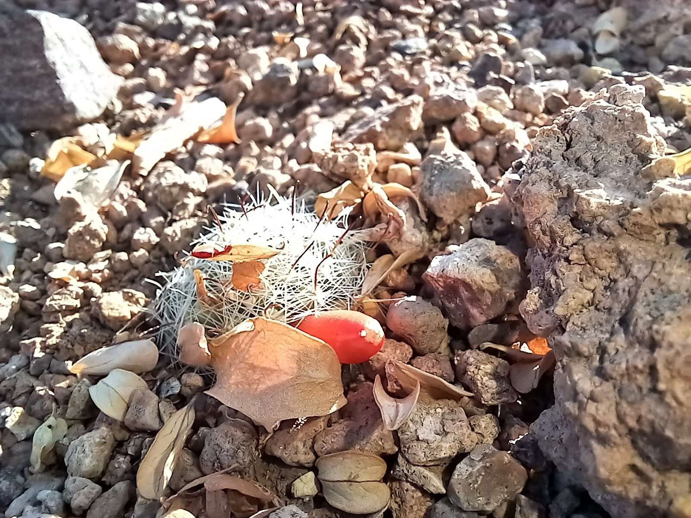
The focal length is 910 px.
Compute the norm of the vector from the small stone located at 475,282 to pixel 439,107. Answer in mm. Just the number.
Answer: 66
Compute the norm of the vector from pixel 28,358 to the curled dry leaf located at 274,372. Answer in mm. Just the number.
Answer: 62
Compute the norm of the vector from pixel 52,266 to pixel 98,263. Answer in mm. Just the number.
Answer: 11
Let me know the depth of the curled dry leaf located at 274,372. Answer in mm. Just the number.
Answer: 176
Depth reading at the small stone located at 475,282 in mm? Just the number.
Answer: 180
